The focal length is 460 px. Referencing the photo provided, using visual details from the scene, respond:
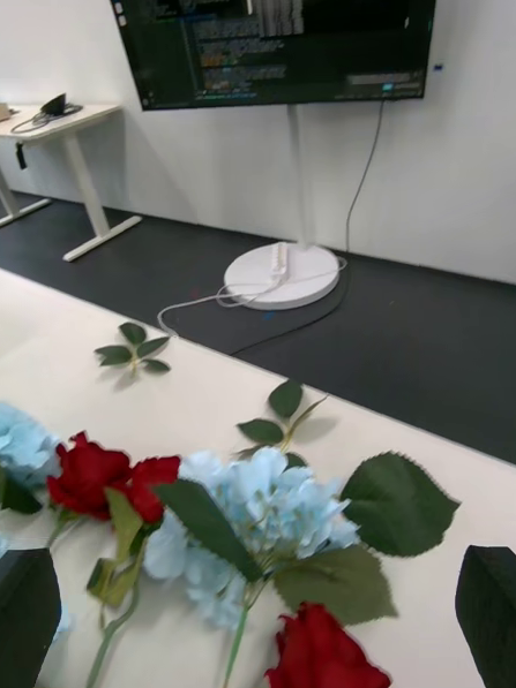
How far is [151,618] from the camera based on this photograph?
37.9 centimetres

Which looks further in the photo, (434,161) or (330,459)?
(434,161)

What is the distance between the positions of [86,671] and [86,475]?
158 mm

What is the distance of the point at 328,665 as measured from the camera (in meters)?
0.285

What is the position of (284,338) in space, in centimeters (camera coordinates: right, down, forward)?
(10.7, -2.4, 184.1)

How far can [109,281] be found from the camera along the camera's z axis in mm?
2434

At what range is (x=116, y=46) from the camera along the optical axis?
2.284 m

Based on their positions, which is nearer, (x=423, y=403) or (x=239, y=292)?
(x=423, y=403)

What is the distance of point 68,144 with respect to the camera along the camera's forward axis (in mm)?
2496

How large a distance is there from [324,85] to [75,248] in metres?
1.875

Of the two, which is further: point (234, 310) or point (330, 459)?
point (234, 310)

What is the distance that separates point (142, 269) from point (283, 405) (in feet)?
6.943

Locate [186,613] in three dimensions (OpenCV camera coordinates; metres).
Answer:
(-0.060, 0.227, 0.379)

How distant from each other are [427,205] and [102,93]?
76.47 inches

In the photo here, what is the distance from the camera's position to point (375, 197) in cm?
198.9

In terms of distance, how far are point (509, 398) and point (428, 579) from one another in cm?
125.9

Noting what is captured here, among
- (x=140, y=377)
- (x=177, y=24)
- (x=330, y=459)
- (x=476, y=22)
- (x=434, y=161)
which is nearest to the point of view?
(x=330, y=459)

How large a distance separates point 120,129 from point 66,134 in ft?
1.073

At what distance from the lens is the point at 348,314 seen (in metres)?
1.909

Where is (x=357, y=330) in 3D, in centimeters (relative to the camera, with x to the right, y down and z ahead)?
(39.3, -5.5, 181.3)

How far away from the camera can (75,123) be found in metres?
2.342

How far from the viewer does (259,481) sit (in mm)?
371

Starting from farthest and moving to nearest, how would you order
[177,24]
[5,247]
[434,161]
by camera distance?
[5,247], [434,161], [177,24]
